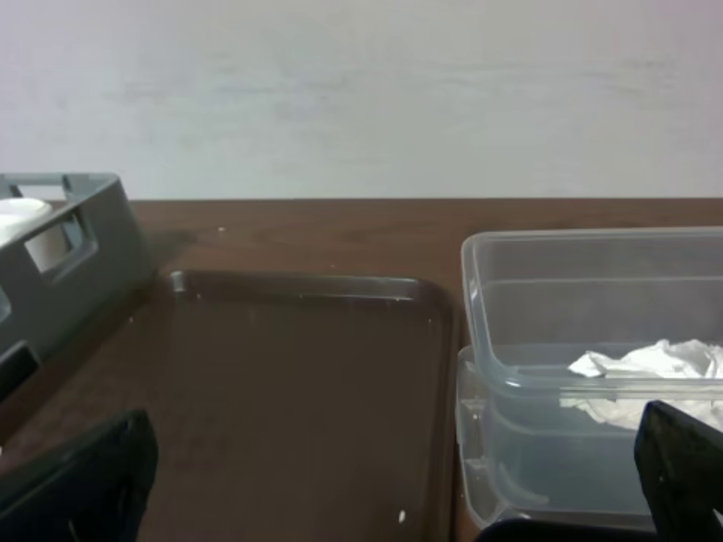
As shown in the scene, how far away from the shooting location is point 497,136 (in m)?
0.56

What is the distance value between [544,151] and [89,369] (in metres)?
0.51

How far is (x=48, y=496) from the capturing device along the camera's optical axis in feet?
0.24

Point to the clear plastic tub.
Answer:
[661, 286]

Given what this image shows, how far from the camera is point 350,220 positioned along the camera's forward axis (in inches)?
22.66

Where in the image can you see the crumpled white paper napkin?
(669, 369)

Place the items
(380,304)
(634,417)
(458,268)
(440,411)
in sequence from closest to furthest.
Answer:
1. (634,417)
2. (440,411)
3. (380,304)
4. (458,268)

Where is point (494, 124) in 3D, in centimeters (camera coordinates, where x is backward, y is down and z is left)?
(-55.4, -16.9, -15.4)

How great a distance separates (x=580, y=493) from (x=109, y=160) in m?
0.68

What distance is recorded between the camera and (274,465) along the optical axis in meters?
0.29

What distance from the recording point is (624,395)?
0.19 meters

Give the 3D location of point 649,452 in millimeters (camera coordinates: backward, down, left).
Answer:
(-86, 33, -52)

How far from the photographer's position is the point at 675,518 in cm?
7.8

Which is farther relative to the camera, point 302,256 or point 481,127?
point 481,127

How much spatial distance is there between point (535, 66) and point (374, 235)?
25.2 centimetres

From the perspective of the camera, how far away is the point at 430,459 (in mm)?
279

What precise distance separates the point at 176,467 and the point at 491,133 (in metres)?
0.47

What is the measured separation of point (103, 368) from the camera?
380 millimetres

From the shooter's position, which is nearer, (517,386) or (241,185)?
(517,386)
